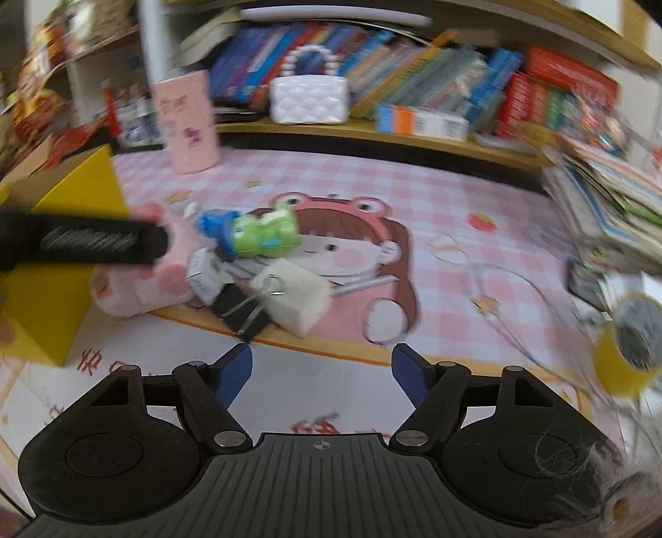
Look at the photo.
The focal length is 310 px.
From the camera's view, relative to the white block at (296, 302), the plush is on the left.
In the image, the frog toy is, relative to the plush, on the right.
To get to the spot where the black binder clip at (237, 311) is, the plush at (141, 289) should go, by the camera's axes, 7.6 cm right, 1.4 cm down and 0.7 cm forward.
